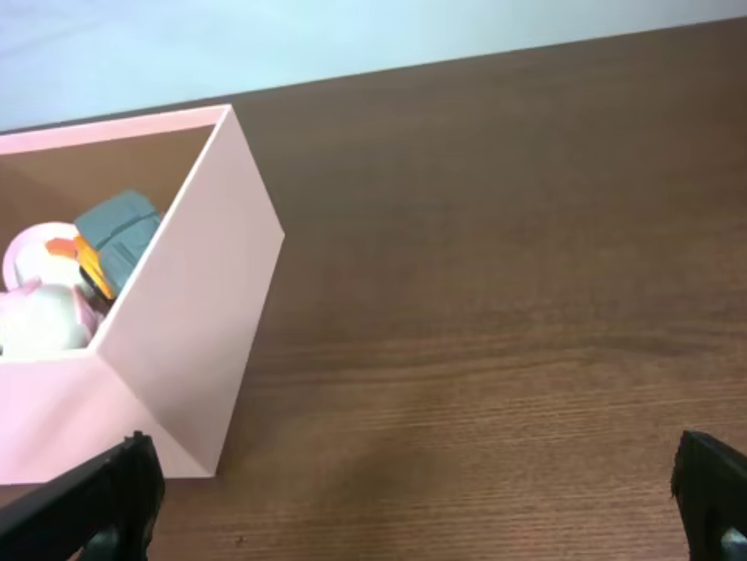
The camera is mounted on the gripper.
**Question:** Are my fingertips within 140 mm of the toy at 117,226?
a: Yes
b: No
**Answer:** b

